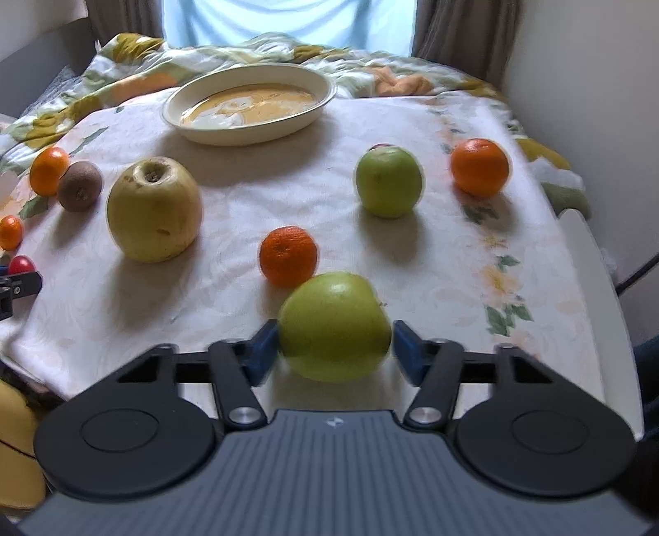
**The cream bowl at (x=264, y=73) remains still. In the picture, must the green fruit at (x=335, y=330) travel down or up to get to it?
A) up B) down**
A

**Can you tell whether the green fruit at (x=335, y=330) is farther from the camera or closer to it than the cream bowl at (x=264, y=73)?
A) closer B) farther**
A

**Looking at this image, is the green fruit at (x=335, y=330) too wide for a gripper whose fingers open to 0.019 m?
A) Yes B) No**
A

